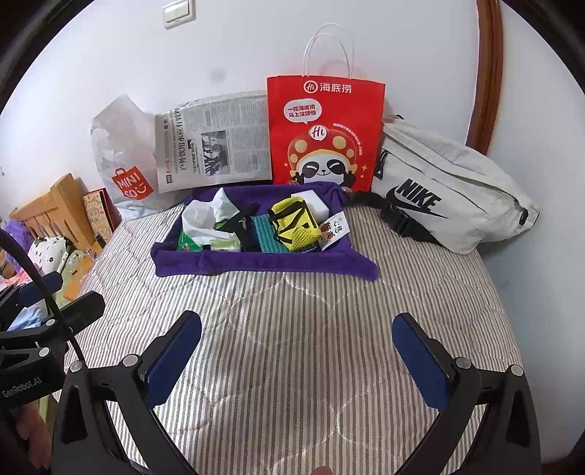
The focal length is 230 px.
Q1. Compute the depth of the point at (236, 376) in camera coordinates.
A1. 24.9 centimeters

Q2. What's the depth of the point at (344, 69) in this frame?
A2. 38.0 centimeters

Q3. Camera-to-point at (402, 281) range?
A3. 35.0 centimeters

